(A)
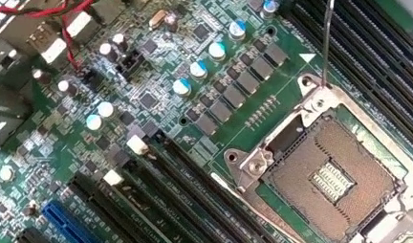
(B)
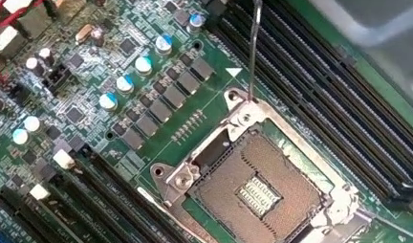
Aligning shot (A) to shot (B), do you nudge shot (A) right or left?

left

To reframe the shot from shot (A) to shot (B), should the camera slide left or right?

right

